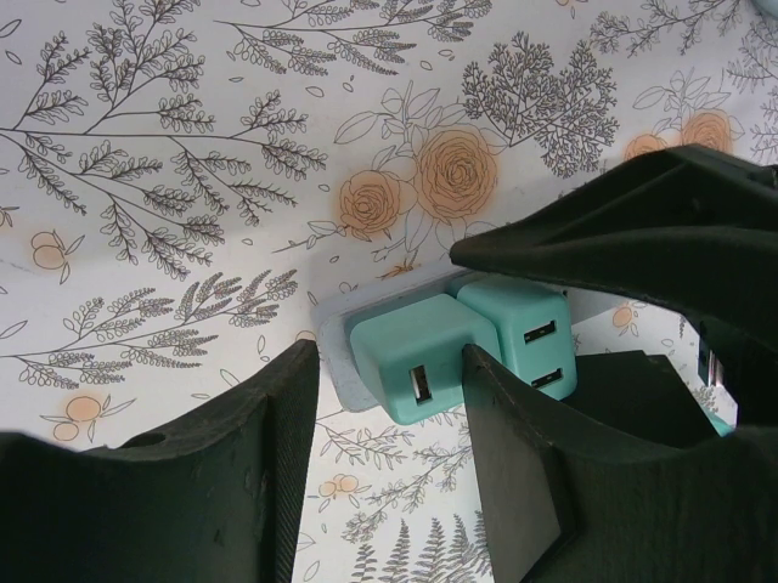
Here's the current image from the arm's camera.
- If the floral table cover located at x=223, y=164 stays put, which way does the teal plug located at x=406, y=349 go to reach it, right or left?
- Left
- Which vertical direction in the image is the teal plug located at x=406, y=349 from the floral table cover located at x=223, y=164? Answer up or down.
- Down
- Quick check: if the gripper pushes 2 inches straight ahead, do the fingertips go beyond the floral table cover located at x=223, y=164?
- No
